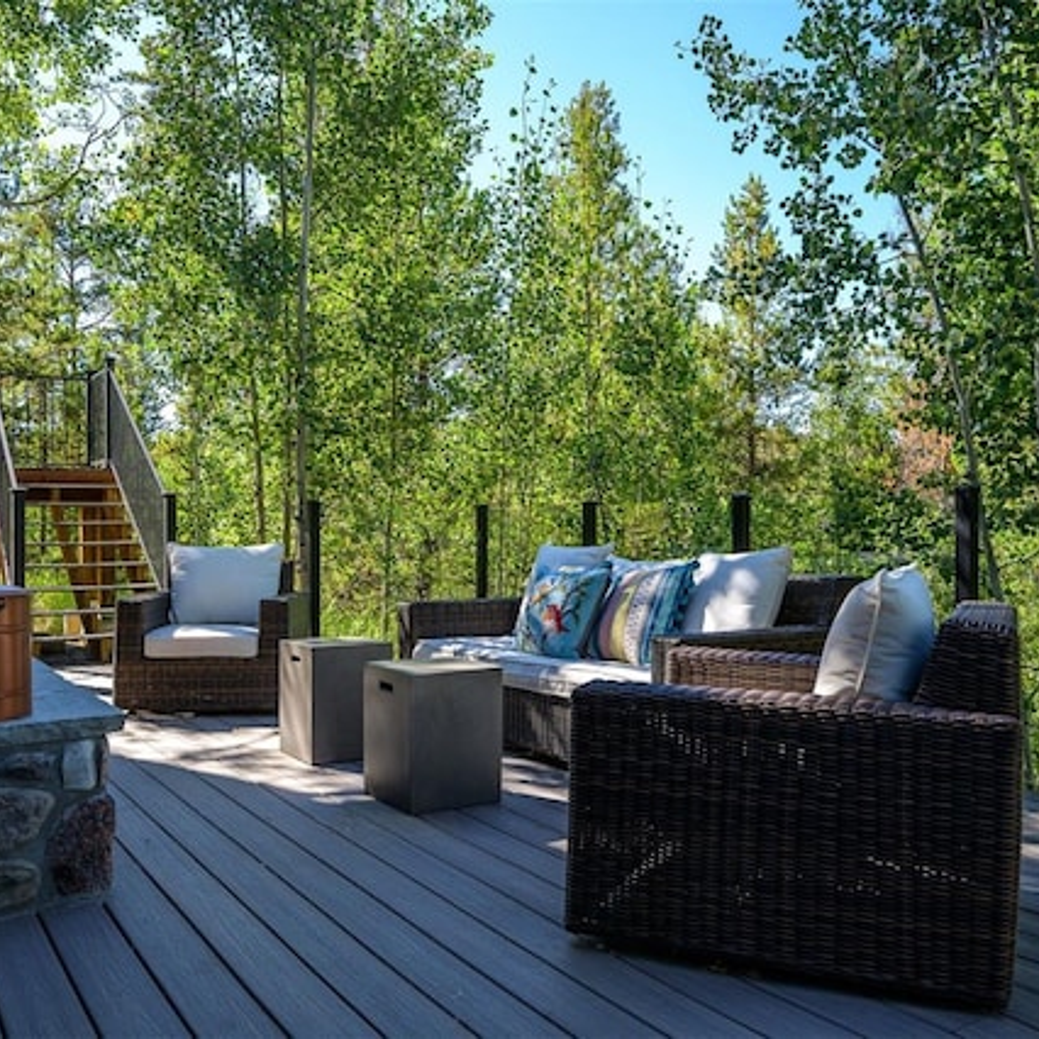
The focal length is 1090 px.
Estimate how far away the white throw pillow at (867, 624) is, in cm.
239.6
